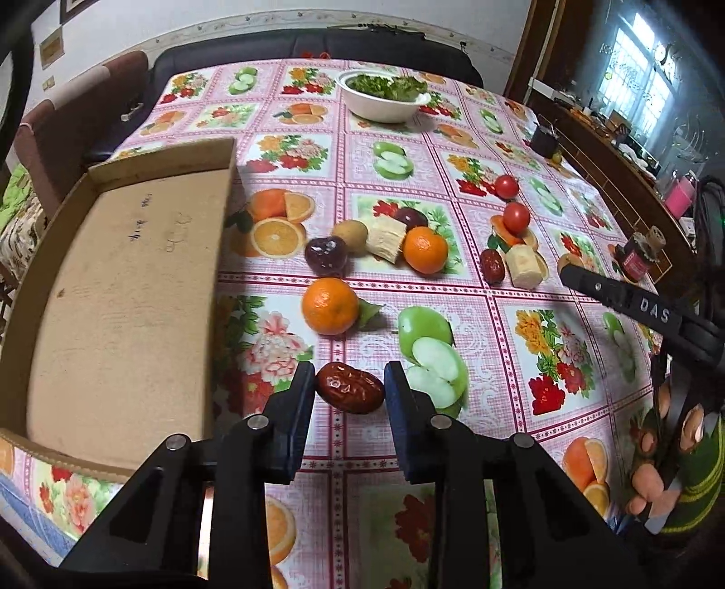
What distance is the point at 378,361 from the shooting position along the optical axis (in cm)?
17.0

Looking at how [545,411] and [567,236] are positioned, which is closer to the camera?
[545,411]

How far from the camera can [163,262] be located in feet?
0.604

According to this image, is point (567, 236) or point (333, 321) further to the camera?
point (567, 236)

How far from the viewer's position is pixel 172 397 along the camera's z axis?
0.135 metres

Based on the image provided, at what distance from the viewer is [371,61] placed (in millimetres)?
1040

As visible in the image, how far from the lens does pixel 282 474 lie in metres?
0.064

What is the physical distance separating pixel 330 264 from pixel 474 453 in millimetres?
149

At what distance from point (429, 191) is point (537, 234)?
141 mm

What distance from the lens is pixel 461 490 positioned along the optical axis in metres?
0.050

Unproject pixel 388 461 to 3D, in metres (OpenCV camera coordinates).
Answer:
(0.022, 0.092, 0.135)

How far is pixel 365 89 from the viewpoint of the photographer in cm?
32.7

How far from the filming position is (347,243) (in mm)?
199

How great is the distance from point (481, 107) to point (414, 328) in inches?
22.02

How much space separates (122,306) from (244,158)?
0.692ft

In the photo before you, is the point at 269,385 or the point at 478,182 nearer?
the point at 269,385

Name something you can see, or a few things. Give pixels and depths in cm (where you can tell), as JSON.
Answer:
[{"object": "shallow cardboard box", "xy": [127, 290], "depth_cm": 16.6}, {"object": "dark sofa", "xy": [316, 45]}, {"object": "dark red date", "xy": [350, 392], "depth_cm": 11.1}]

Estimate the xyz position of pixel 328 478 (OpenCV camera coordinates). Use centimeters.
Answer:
(-1.1, 9.8, 12.7)
